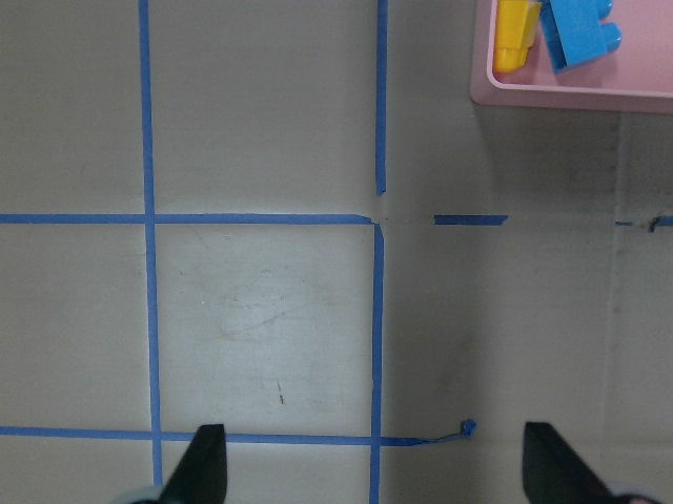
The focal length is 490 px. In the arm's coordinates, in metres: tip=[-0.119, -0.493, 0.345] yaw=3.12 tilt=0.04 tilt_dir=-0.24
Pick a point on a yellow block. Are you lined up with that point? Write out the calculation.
Yellow block: pixel (512, 37)
Spot straight below the gripper: (366, 275)
Error right in the picture ≈ 0.127 m
Error up in the picture ≈ 0.218 m
Picture right, in the arm's axes = (cos(yaw), sin(yaw)) = (cos(3.12), sin(3.12)) = (-1.000, 0.022)
Picture up, in the arm's axes = (-sin(yaw), cos(yaw)) = (-0.022, -1.000)
Move = error right × picture right + error up × picture up = 0.127 × (-1.000, 0.022) + 0.218 × (-0.022, -1.000) = (-0.132, -0.215) m
Target = tip + move = (-0.119, -0.493) + (-0.132, -0.215) = (-0.251, -0.708) m
Distance to move = √((-0.132)² + (-0.215)²) = 0.252 m
Lined up (within 0.02 m)? 0.252 ≥ 0.02, so no
